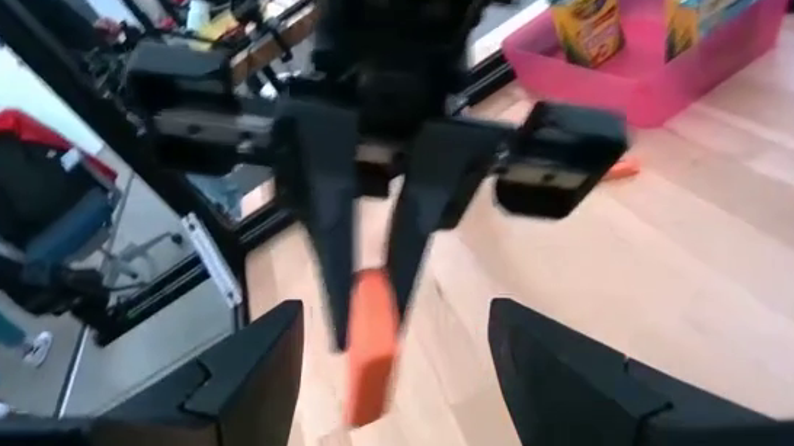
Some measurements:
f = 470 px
Need depth of the orange eraser @ 374,307 from the camera. Round it.
13 centimeters
